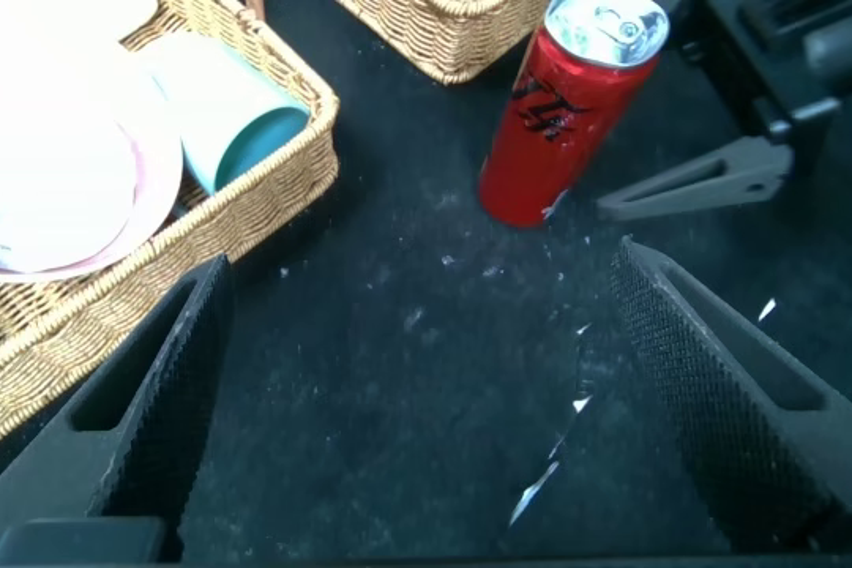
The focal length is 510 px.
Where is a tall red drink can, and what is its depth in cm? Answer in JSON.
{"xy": [557, 109], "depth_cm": 25.0}
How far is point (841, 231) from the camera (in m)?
0.36
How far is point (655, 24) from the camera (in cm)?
22.5
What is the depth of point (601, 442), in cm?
30.2
